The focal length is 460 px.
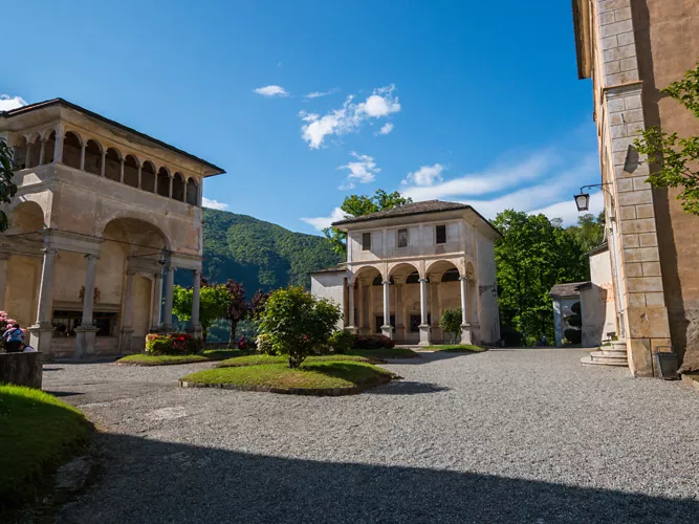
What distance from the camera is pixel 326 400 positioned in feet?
27.7

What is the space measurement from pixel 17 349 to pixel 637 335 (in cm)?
1393

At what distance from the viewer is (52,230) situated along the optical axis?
779 inches

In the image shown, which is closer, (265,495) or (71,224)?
(265,495)

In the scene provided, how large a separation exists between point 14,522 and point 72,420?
2685 mm

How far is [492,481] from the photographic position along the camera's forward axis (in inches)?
160

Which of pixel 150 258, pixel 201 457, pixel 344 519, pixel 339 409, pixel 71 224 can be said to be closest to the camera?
pixel 344 519

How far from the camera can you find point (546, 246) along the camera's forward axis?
40.1m

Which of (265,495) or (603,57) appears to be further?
(603,57)

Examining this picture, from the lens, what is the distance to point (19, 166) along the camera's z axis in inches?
858

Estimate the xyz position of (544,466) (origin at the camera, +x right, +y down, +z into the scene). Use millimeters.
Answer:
(1899, 1993, 4402)

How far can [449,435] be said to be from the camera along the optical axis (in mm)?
5755

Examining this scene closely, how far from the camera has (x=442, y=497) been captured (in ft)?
12.2

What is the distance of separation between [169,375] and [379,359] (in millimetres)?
7593

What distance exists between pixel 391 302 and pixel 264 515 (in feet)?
109

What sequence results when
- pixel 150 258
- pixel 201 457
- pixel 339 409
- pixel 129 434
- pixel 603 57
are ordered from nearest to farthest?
pixel 201 457 → pixel 129 434 → pixel 339 409 → pixel 603 57 → pixel 150 258

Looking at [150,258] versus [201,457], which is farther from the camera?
[150,258]

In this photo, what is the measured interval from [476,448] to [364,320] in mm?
31649

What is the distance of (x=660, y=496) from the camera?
359 centimetres

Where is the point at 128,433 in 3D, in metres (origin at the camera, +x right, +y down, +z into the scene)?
(-2.92, 2.27, 6.24)

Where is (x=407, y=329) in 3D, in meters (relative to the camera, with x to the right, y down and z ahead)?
(4.56, 5.31, 35.96)

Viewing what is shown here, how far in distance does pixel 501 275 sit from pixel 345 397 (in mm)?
36231

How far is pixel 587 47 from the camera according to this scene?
17341mm
